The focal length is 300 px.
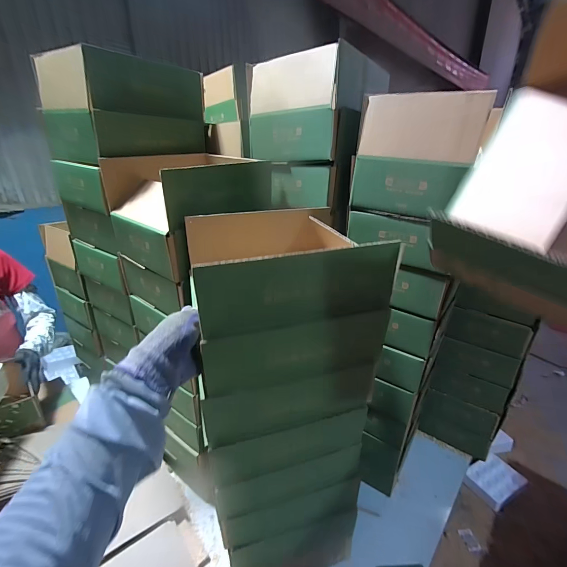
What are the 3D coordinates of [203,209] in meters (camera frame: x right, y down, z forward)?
(-0.134, -0.123, 0.502)

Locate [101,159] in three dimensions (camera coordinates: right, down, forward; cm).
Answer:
(-32.1, -21.9, 53.0)

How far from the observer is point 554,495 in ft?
4.596

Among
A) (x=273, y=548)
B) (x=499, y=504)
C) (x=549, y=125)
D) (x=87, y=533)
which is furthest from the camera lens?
(x=499, y=504)

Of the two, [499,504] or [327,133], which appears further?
[499,504]

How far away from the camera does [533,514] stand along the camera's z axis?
147.5 centimetres

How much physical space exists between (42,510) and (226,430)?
0.219 m

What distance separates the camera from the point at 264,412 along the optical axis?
414 millimetres

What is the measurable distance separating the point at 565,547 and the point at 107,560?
1.804 metres

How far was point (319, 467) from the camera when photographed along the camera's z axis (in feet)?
1.662

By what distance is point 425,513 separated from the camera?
73.3 centimetres

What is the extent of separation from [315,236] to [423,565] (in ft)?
2.395

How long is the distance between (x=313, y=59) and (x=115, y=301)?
0.654 metres

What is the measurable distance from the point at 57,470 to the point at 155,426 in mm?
72

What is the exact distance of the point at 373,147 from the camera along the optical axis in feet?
1.659

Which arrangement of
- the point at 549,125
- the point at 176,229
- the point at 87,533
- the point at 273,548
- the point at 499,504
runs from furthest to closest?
1. the point at 499,504
2. the point at 273,548
3. the point at 176,229
4. the point at 549,125
5. the point at 87,533

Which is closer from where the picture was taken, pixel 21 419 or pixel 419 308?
pixel 419 308

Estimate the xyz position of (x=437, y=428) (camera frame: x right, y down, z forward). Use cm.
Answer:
(46.5, 43.8, 90.6)

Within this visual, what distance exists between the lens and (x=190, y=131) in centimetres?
66.6

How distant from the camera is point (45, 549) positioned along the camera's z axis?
203 millimetres

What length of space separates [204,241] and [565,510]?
1.945 metres

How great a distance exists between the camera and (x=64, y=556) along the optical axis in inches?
8.11

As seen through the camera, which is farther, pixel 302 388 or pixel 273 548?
pixel 273 548
